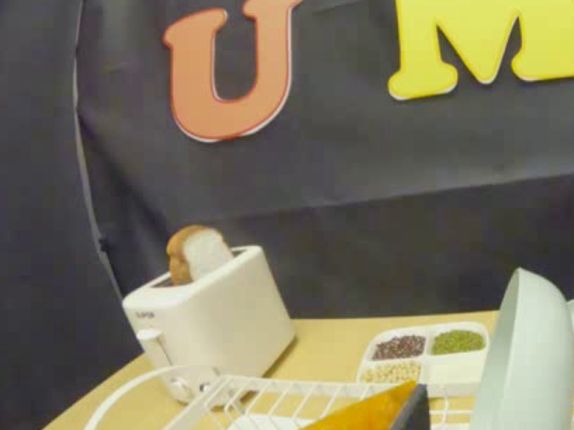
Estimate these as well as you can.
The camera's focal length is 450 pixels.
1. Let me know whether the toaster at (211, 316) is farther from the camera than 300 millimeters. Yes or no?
Yes.
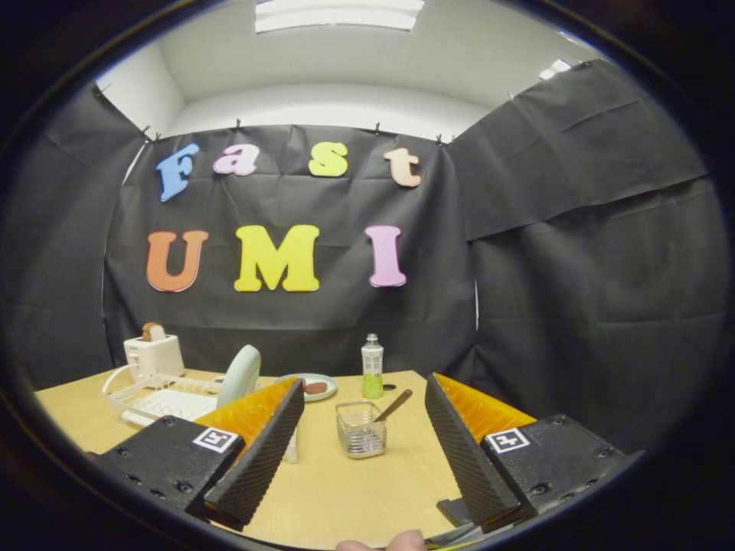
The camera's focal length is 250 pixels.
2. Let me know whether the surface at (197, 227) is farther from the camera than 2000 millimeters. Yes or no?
No.
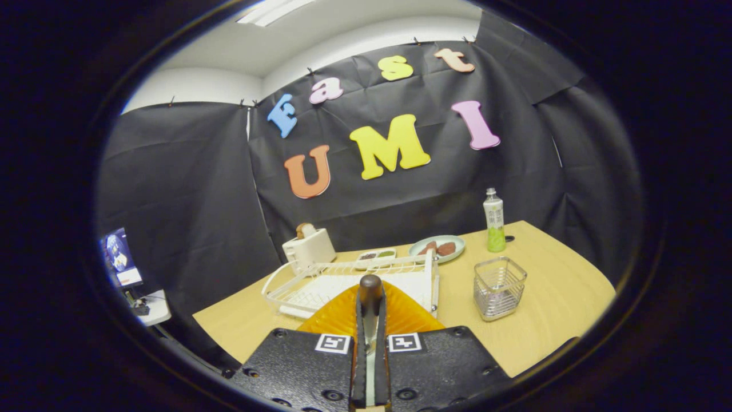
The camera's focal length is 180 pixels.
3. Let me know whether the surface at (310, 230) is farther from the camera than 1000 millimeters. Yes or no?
No.
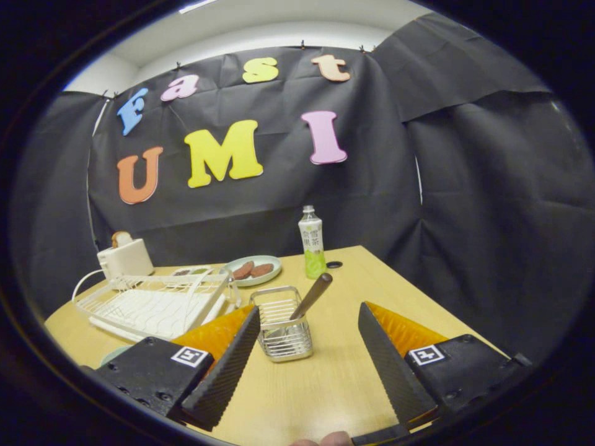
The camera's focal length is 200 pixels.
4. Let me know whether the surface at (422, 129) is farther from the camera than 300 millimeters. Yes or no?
Yes.
